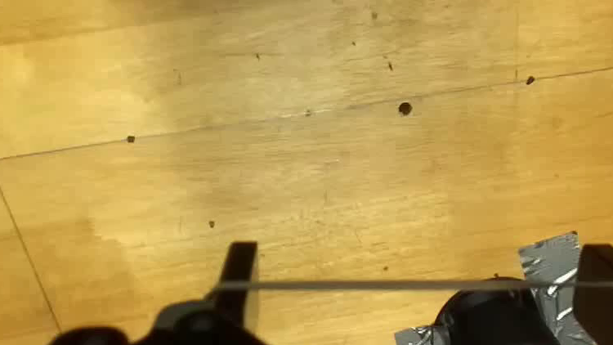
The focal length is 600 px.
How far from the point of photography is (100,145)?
0.428 meters

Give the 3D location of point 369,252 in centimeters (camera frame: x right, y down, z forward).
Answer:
(5.0, 6.3, 47.5)

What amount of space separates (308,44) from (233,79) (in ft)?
0.187

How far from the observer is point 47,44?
1.306ft

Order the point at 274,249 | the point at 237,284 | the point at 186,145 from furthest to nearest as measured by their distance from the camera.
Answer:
the point at 274,249
the point at 186,145
the point at 237,284

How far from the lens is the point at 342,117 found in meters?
0.429

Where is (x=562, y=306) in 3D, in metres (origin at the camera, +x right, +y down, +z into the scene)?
(0.212, 0.112, 0.496)

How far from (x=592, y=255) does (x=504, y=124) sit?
30.0cm

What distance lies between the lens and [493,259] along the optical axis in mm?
484

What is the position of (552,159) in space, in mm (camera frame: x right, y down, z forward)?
(186, -10, 453)

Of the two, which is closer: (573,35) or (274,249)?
(573,35)

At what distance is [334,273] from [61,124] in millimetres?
234

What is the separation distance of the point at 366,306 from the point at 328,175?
0.124 metres

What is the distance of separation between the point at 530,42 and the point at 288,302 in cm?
27.0

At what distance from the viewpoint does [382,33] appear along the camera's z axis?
0.407 metres

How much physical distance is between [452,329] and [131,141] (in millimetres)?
301

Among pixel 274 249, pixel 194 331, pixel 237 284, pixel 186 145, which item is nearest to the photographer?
pixel 194 331

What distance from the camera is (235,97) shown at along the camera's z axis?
0.419 metres

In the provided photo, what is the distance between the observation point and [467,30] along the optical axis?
41.0 centimetres

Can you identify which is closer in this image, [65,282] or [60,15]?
[60,15]

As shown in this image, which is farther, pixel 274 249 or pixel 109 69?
pixel 274 249

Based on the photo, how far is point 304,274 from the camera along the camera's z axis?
0.480 m

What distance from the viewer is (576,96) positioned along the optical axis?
0.433 meters
